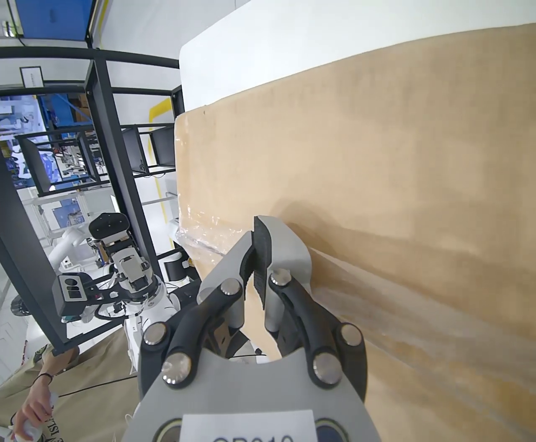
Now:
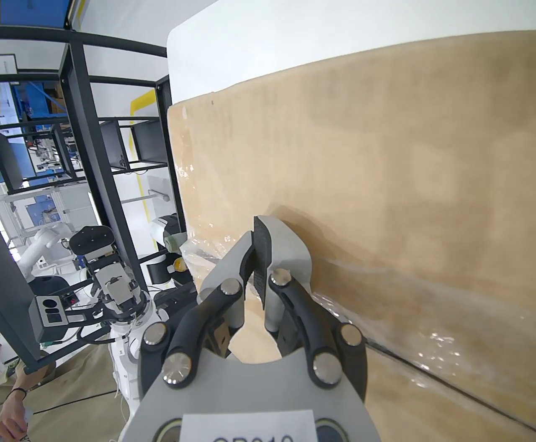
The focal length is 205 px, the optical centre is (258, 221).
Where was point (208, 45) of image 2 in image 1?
[214, 59]
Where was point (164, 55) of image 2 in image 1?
[177, 67]
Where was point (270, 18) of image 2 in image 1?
[265, 34]
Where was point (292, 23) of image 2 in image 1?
[283, 37]
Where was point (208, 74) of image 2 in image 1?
[215, 84]
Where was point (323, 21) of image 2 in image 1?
[308, 34]
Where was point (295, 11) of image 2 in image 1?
[285, 27]
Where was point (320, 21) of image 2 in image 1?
[306, 35]
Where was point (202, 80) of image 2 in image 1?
[210, 89]
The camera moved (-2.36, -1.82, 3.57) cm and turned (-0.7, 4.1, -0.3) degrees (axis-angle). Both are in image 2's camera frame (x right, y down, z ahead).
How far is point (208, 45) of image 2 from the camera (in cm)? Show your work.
Match in image 1: (214, 59)
Lens distortion: too large to triangulate
Estimated depth ~ 33.3 cm
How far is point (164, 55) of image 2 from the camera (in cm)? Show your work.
Match in image 1: (177, 67)
Lens distortion: too large to triangulate
Estimated depth ~ 54.8 cm
